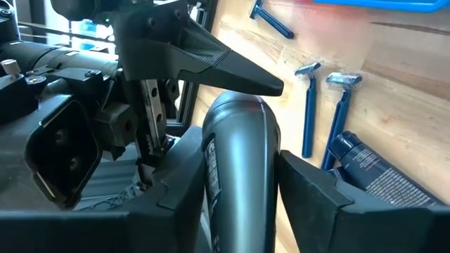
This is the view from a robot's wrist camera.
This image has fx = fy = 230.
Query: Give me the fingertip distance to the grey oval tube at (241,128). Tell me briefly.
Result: The grey oval tube at (241,128) sits 21 mm from the gripper's fingertips.
